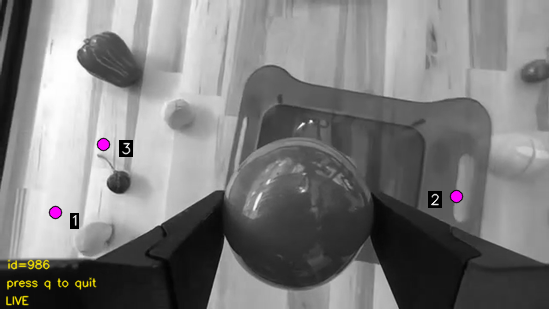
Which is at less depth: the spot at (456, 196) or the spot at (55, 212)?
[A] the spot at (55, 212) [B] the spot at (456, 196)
[B]
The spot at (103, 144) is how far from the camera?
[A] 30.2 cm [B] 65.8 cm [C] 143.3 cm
[A]
